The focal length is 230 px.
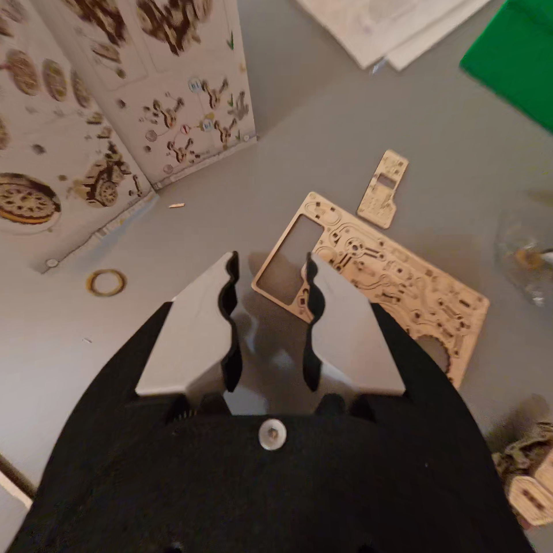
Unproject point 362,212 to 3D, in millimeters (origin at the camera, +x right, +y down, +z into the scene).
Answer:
(68, -51, 185)

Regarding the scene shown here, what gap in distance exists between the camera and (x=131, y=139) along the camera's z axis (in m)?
0.14

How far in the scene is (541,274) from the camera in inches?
7.74

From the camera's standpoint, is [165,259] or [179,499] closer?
[179,499]

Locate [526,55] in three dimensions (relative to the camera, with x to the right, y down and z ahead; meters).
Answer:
(0.214, -0.189, 0.199)

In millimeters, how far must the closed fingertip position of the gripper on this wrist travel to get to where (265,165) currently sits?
80

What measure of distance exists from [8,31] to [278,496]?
166 mm

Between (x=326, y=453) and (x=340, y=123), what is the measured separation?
0.760ft

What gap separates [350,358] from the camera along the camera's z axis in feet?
0.23

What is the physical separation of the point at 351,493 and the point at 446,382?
0.138 feet

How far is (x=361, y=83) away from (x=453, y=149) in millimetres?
103

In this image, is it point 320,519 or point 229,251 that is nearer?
point 320,519

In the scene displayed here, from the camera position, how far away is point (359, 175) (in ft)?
0.63

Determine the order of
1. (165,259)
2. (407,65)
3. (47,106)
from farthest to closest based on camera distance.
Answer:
(407,65)
(165,259)
(47,106)

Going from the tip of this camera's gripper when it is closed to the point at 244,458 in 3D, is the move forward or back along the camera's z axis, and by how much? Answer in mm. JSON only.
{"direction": "back", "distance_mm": 106}

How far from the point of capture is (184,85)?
0.438 ft

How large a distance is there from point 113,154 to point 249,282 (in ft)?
0.35

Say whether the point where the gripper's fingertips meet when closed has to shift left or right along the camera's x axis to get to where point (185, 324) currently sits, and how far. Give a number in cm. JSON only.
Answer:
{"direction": "left", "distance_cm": 3.3}

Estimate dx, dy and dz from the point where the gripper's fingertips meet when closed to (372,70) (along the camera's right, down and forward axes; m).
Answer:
(0.089, -0.177, 0.063)

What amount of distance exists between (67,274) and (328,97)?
244 millimetres

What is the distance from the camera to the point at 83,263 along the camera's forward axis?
152 millimetres

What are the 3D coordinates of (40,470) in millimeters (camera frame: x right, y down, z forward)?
(-132, 109, 130)

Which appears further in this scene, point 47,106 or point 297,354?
point 297,354

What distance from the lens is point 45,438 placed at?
0.13 metres

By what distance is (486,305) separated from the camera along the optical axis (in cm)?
18.2

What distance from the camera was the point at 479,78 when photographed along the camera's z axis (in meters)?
0.23

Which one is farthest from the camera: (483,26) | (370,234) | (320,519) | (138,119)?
(483,26)
